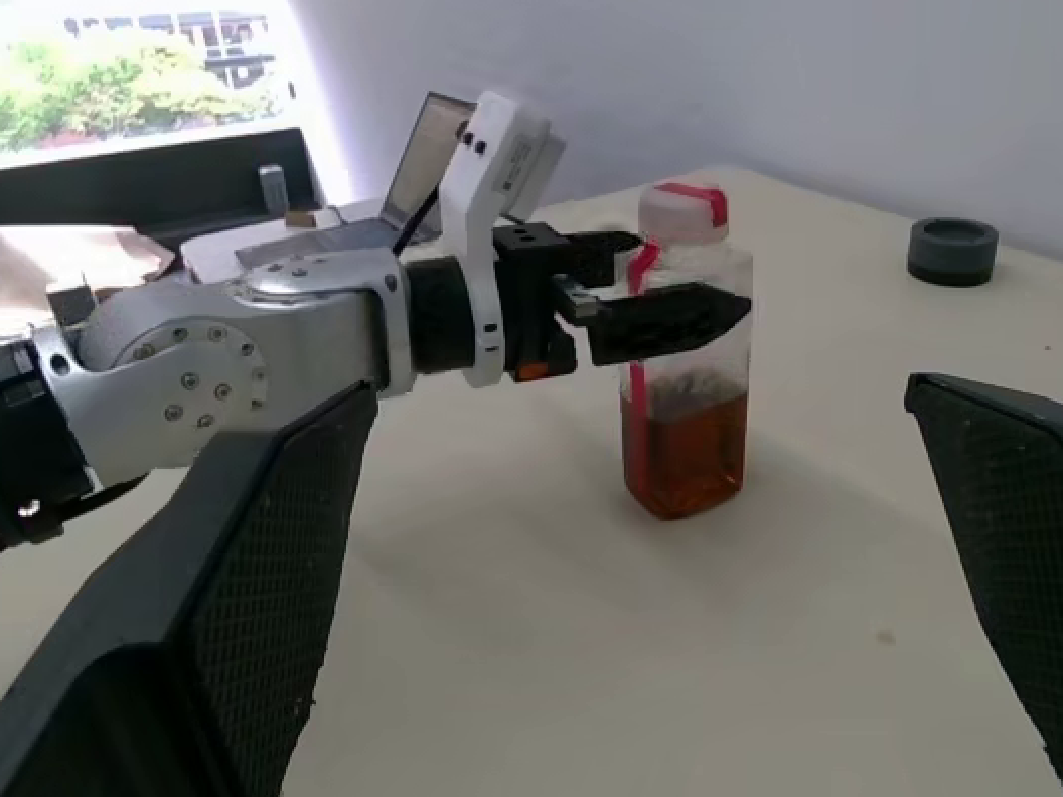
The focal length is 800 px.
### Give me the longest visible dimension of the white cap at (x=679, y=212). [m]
~0.035 m.

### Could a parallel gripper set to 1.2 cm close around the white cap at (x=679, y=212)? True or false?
False.

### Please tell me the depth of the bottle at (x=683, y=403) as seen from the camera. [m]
~0.352 m.

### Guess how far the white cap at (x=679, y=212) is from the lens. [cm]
~31.4 cm.

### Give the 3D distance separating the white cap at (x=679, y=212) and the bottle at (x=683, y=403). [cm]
~8.7 cm.

